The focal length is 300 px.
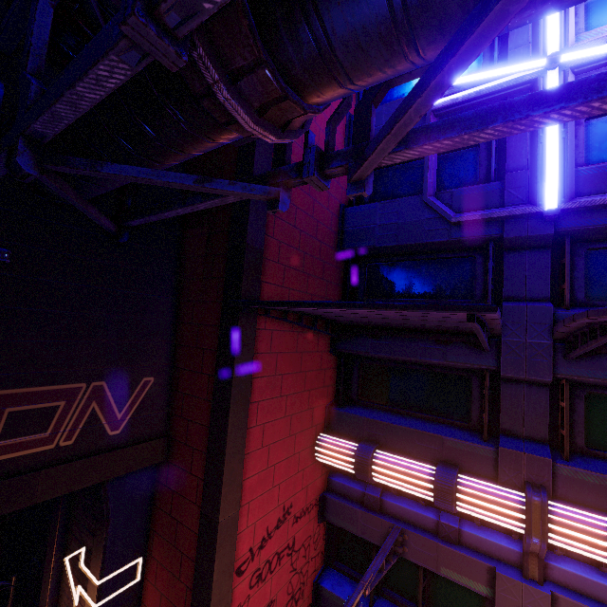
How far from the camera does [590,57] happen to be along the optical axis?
6008mm

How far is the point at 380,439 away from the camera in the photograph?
7.88 metres

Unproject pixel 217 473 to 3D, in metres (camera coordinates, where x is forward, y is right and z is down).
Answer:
(5.45, -1.54, 3.06)

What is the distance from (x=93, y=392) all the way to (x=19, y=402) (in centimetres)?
101

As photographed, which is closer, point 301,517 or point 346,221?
point 301,517

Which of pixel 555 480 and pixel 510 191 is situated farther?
pixel 510 191

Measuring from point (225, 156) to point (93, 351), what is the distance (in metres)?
4.78

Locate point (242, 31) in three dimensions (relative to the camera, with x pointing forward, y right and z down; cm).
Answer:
(204, -41, -183)

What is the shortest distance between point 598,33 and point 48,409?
42.0 ft

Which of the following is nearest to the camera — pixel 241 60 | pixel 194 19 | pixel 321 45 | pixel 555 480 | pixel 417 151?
pixel 194 19

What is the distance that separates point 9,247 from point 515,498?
32.5 feet

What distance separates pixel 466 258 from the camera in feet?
26.0

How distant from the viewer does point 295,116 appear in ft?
8.70

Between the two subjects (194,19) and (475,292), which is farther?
(475,292)

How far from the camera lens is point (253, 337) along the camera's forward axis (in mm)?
5949

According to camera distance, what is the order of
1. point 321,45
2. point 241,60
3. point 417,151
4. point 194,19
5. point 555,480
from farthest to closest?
point 555,480
point 417,151
point 241,60
point 321,45
point 194,19

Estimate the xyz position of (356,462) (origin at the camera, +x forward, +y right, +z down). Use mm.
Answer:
(7516, 1303, 3934)

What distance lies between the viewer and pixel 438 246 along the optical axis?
25.7 feet

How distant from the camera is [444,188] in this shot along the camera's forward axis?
841 centimetres

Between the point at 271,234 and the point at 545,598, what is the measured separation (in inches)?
349

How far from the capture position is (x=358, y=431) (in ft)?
27.0

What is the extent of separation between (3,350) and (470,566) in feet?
31.8

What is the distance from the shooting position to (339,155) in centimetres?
321
